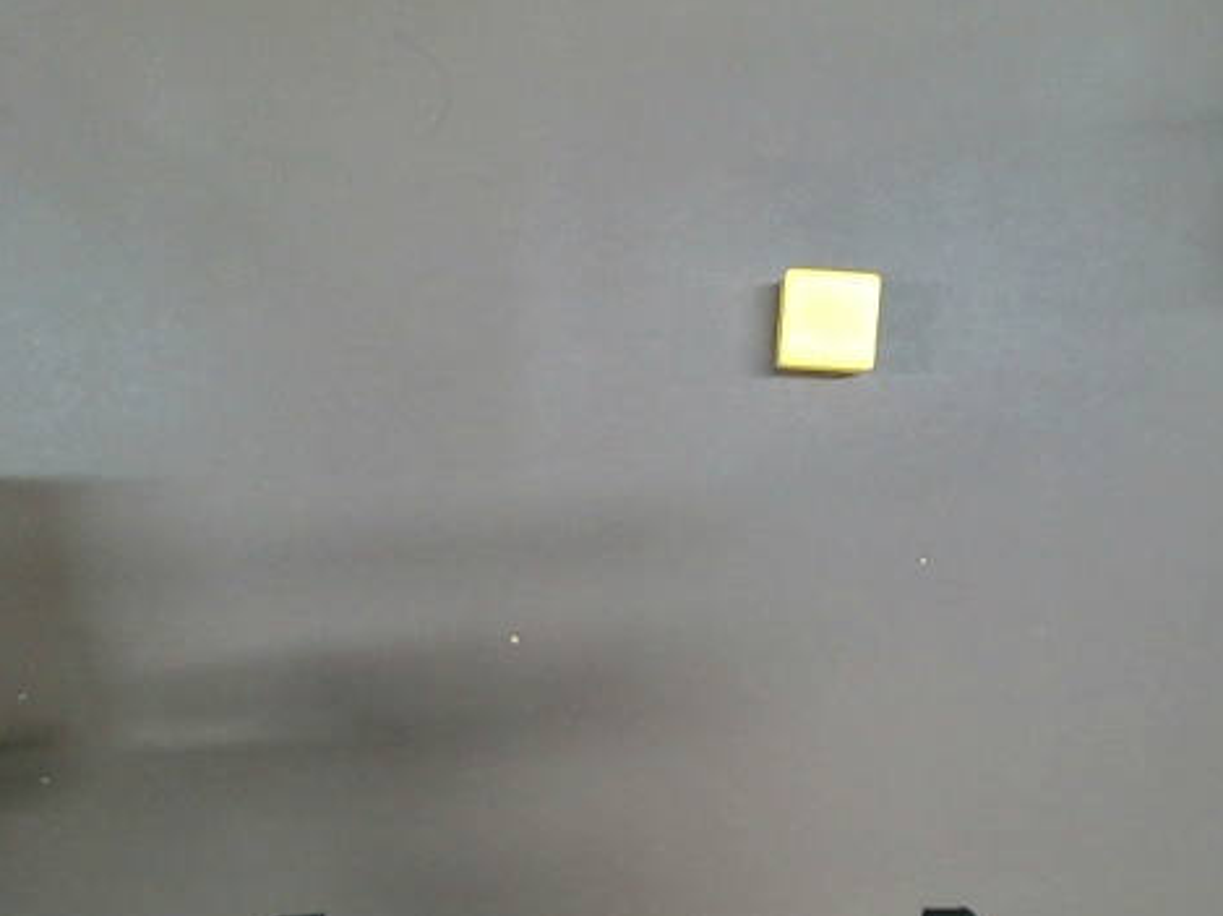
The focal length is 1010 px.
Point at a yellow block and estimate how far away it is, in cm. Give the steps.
Pixel: (827, 309)
Edge pixels: (825, 372), (831, 273)
Span in pixels = sqrt((831 - 825)^2 + (372 - 273)^2) = 99 px
True span ≈ 5.1 cm
Depth = focal length * true span / span in pixels = 1010 * 5.1 / 99 = 52.0 cm
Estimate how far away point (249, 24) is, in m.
0.556
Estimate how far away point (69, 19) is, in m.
0.559
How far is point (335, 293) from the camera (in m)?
0.578
